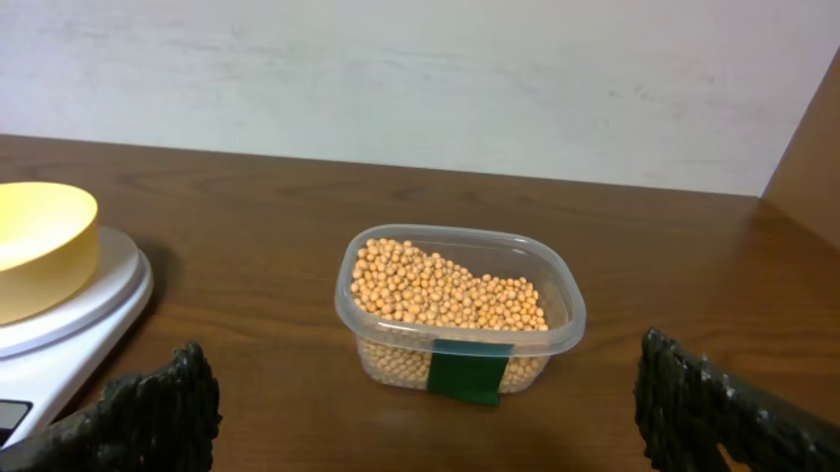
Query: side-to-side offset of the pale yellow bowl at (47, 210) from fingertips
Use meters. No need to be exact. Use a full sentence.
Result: The sideways correction needed to align the end effector with the pale yellow bowl at (47, 210) is 0.27 meters to the left.
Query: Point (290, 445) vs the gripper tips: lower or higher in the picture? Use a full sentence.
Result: Point (290, 445) is lower in the picture.
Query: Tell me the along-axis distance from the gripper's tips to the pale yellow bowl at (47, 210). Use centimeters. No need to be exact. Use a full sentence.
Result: The pale yellow bowl at (47, 210) lies ahead of the gripper tips, along the gripper axis, by 21 centimeters.
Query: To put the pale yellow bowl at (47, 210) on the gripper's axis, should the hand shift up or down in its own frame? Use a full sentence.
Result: For pointing at the pale yellow bowl at (47, 210), the required vertical shift in the tool frame is down.
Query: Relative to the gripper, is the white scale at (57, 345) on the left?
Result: yes
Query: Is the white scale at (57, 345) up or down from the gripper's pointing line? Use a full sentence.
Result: To aim directly at the white scale at (57, 345), the end effector must shift, in its own frame, down.
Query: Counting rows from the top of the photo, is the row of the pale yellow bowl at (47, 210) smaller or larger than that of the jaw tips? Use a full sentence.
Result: The row number is smaller for the pale yellow bowl at (47, 210).
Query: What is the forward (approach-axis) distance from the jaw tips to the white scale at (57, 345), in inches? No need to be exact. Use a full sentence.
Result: Depth-wise, along the approach, the white scale at (57, 345) lies in front of the fingers by 6 inches.
